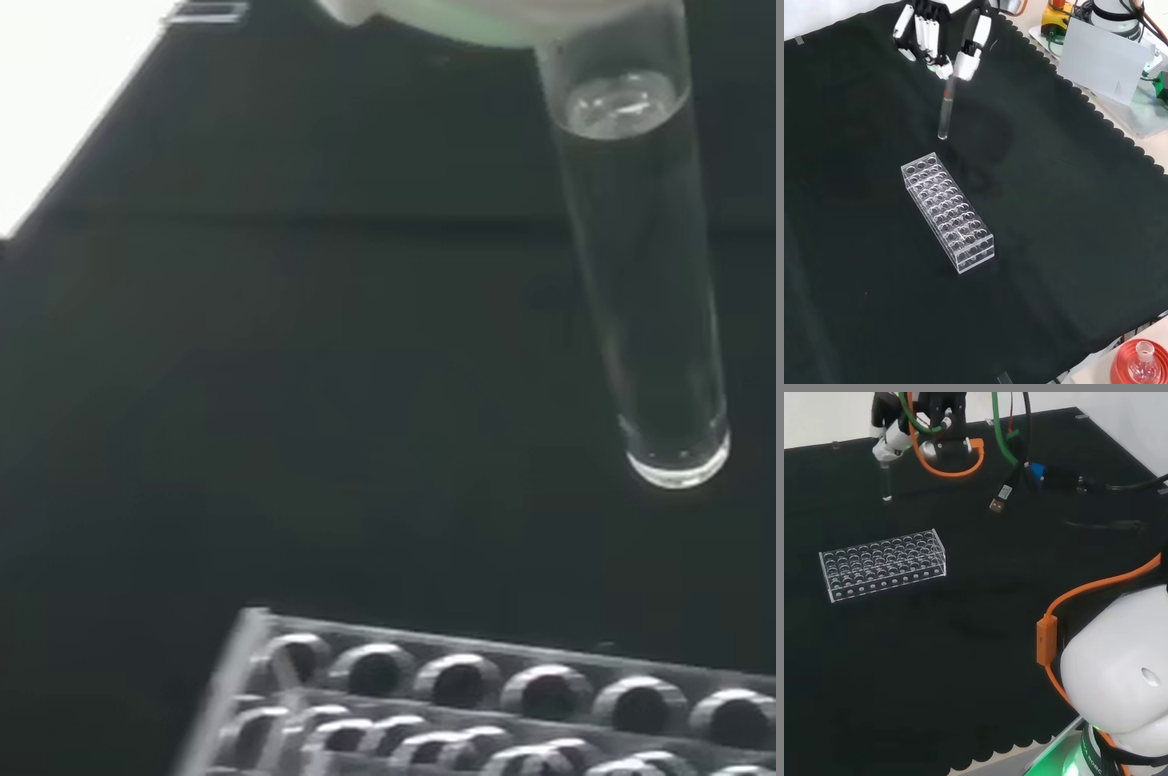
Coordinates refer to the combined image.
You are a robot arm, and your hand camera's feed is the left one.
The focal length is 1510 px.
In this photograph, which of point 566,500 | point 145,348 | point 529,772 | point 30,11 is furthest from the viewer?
point 30,11

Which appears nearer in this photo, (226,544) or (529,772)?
(529,772)

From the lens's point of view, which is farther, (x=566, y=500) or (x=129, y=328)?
(x=129, y=328)

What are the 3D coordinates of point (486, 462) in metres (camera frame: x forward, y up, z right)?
(0.551, -0.027, 0.036)

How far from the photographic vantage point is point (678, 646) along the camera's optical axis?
0.476 m

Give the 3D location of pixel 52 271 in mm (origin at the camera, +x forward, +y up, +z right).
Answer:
(691, 53, -153)

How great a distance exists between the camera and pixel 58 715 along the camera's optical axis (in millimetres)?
499

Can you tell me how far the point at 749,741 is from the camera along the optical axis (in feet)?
1.453

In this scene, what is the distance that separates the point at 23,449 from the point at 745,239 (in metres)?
0.303

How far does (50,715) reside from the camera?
0.500 m

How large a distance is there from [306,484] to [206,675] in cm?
8.9

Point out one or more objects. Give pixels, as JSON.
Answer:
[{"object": "tube", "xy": [640, 271]}]

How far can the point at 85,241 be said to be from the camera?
704mm

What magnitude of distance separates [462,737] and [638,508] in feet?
0.359

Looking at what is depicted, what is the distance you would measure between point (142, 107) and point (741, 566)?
0.431 meters

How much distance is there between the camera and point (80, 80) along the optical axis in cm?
214.2

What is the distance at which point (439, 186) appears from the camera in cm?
68.6

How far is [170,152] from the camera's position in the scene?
2.459ft
